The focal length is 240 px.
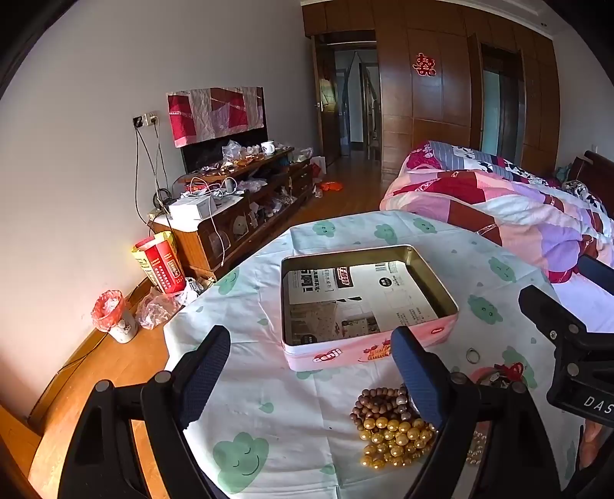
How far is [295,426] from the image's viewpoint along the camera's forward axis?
178 millimetres

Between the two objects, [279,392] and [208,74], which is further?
[208,74]

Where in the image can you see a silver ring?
(472,355)

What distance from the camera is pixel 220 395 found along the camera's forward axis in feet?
0.639

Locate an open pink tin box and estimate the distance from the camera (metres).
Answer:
(345, 351), 0.219 metres

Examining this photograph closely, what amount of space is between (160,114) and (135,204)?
0.576 meters

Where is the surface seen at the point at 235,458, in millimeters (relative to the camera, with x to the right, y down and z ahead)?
(-63, 166, 144)

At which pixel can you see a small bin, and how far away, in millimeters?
(115, 315), 835 millimeters

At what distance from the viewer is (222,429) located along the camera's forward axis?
0.546 ft

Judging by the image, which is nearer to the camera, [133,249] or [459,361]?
[459,361]

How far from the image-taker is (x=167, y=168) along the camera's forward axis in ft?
3.886

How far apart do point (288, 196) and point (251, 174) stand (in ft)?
1.217

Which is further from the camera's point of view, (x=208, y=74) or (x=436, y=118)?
(x=436, y=118)

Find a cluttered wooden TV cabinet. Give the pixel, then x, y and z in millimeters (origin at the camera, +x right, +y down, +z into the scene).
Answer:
(238, 207), at (-411, -327, 1292)

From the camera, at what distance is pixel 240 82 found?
145.1cm

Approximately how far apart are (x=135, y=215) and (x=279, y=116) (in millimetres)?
1696

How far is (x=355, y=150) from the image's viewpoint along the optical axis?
14.249 feet

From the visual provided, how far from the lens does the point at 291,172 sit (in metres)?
1.791

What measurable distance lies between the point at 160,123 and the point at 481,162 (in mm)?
1936

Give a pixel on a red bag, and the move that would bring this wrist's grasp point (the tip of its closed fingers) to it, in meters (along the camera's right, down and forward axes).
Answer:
(161, 265), offset (-0.801, -0.031, 0.969)

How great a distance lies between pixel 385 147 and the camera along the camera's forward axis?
2744 mm

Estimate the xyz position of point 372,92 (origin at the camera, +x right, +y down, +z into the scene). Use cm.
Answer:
(109.8, -298.2, 319.7)
